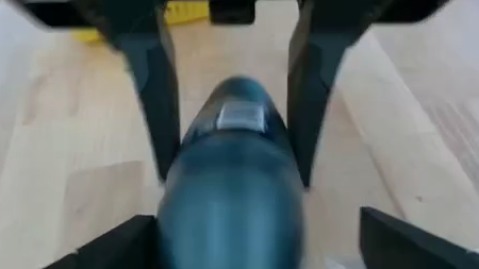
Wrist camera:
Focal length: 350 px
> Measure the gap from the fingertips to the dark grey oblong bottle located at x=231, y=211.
around 0.9 inches
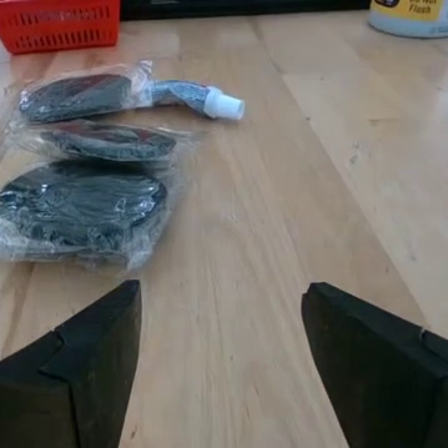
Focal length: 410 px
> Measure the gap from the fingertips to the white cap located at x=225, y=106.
around 9.5 inches
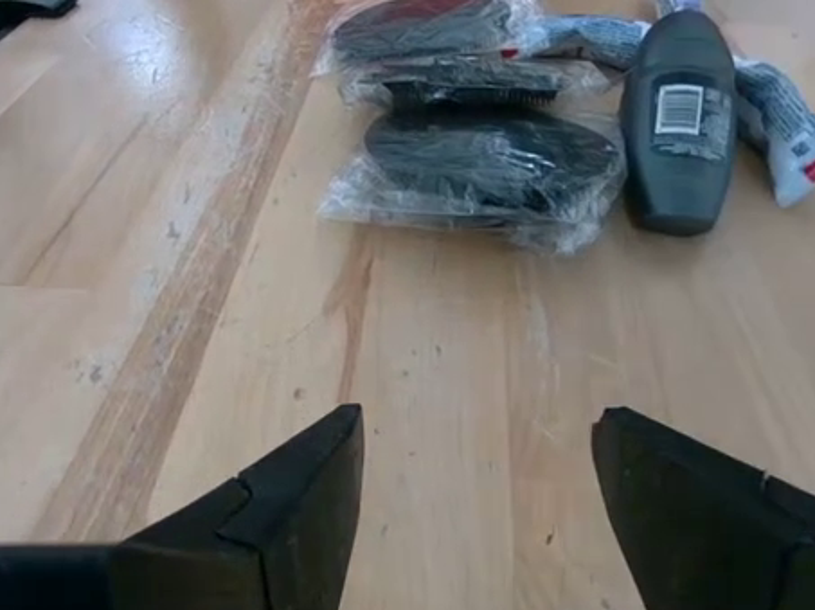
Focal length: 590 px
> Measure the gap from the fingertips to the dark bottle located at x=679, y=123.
around 6.8 inches
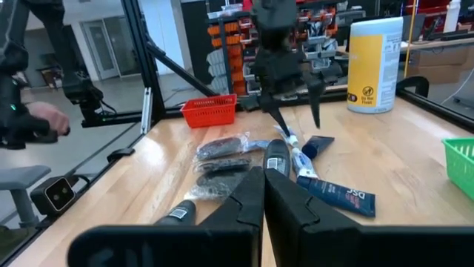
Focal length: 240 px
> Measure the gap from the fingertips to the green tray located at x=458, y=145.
around 14.6 inches
